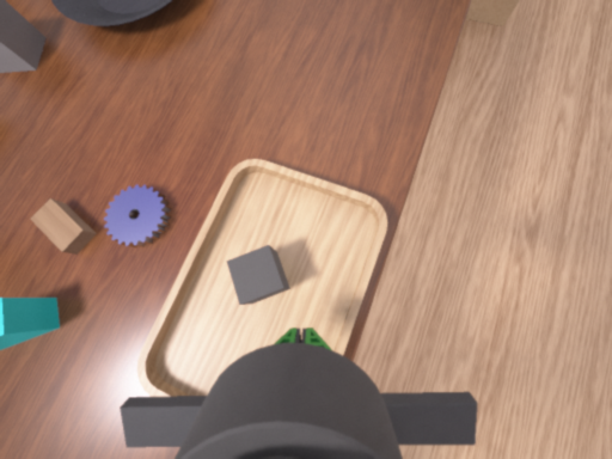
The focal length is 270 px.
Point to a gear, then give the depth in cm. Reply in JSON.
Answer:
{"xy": [129, 212], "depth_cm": 23.3}

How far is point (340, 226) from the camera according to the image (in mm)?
222

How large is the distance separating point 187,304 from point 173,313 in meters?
0.011

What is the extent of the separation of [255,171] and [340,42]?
0.160 meters

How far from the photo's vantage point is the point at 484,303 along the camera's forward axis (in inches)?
31.88

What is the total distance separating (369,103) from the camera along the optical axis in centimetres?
25.0

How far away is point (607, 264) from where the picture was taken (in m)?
0.806

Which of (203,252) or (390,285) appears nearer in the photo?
(203,252)

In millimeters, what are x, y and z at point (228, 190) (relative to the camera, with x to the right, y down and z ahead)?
(-64, -32, 226)

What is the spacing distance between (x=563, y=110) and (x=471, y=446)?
111.0cm

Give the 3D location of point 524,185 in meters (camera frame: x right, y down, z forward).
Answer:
(0.714, -0.143, 0.884)

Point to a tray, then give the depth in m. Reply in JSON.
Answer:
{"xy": [311, 259], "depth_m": 0.217}

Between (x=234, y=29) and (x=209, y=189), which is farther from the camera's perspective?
(x=234, y=29)

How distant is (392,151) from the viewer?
0.237m

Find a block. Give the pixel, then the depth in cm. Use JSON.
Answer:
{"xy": [257, 275], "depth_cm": 18.6}

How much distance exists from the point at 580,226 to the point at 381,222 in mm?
1014

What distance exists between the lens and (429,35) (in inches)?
10.35

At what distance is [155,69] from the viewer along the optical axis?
28.2cm

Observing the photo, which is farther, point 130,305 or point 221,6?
point 221,6

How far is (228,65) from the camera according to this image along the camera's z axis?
0.904ft
